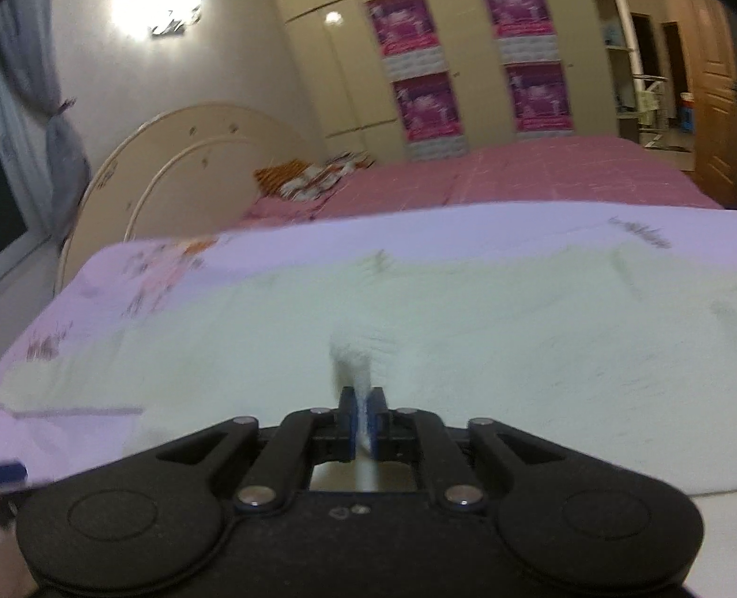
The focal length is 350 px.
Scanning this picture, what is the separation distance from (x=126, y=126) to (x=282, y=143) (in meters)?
0.969

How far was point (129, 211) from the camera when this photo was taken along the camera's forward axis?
3.377 feet

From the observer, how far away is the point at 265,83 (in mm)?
1785

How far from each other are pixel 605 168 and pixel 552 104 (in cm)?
107.4

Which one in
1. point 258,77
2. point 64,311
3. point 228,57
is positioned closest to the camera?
point 64,311

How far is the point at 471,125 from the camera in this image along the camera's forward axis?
2.029 m

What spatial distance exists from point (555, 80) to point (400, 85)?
3.320 feet

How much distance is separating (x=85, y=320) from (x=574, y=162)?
5.085 ft

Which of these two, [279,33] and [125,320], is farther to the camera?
[279,33]

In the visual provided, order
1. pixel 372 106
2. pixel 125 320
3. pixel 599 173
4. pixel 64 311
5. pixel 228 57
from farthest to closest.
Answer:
pixel 372 106 → pixel 228 57 → pixel 599 173 → pixel 64 311 → pixel 125 320

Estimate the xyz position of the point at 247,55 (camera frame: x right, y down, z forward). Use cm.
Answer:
(-69.7, -143.8, 160.9)

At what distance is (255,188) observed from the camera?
165.1 centimetres

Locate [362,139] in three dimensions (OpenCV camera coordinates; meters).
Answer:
(-0.041, -1.126, 2.305)

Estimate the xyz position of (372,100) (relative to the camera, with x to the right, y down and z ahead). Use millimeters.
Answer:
(28, -1343, 2117)

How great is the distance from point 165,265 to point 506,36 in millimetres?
2244

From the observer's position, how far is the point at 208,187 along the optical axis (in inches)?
54.37

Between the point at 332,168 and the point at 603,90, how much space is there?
1843 mm

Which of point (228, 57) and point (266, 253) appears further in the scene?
point (228, 57)

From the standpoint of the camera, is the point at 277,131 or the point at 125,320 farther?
the point at 277,131

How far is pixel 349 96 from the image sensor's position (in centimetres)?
213.5

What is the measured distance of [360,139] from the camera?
7.580 ft

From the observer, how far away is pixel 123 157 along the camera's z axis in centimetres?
98.4

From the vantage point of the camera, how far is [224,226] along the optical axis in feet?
4.793
